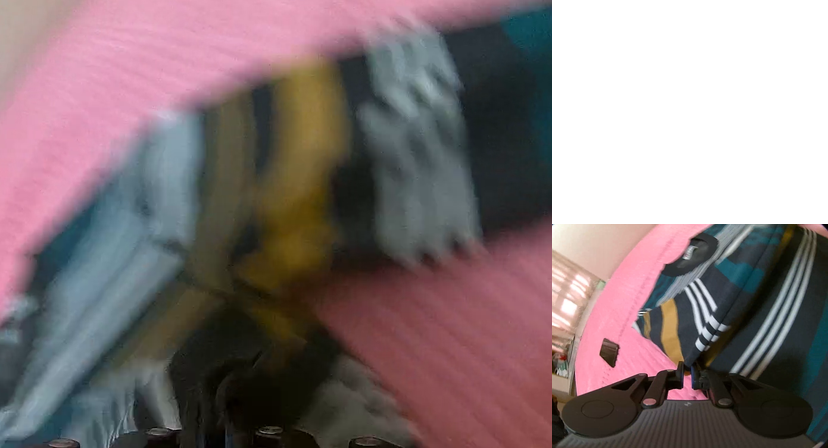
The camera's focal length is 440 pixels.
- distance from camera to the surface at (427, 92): 6.4 inches
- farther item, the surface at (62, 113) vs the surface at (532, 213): The surface at (62, 113)
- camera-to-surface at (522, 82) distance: 5.6 inches
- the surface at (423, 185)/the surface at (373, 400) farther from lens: The surface at (423, 185)
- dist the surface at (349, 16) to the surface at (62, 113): 12.1 inches
